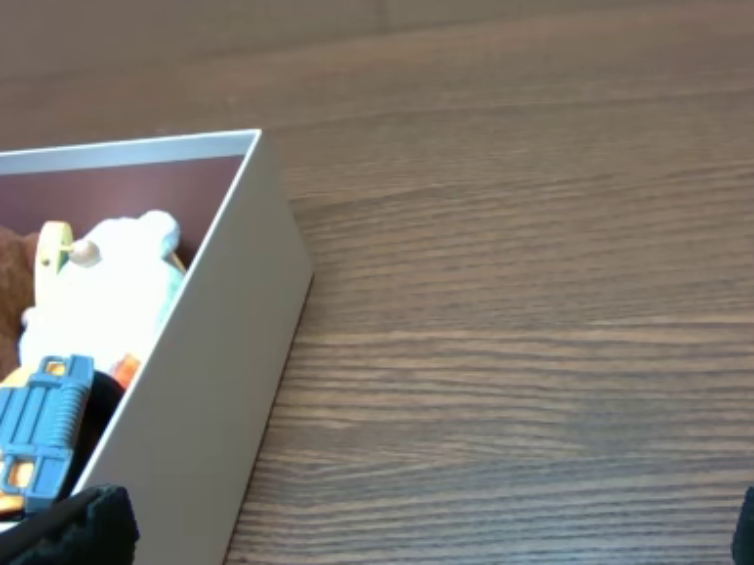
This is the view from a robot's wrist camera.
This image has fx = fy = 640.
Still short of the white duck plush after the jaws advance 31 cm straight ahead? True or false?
False

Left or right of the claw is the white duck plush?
left

